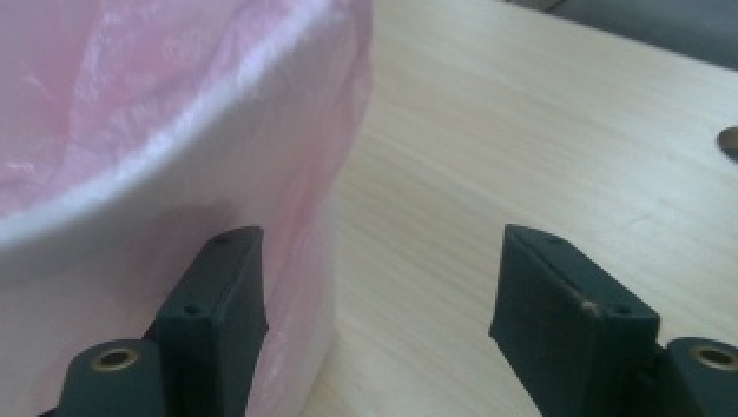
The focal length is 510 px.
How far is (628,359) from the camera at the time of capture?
72 millimetres

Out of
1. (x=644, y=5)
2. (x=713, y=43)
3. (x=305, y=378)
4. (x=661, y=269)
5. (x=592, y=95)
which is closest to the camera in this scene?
(x=305, y=378)

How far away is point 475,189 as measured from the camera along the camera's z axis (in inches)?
11.66

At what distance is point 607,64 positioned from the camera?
15.44 inches

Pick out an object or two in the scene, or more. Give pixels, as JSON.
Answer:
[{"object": "bin", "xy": [12, 298]}]

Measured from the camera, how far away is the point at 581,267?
8.4 cm

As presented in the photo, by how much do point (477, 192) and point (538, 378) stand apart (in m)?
0.21

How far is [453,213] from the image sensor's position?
283 mm

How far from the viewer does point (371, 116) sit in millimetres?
345

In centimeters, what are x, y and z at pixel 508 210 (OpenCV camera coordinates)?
(7.5, 0.1, 28.4)

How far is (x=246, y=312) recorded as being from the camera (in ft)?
0.27

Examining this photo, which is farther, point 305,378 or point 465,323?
point 465,323

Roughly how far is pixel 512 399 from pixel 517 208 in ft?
0.36

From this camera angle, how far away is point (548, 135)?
0.33 meters

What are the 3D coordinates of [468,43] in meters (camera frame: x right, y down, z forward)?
(0.078, -0.130, 0.416)

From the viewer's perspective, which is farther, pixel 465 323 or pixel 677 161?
pixel 677 161

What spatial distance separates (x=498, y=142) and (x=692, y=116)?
131mm
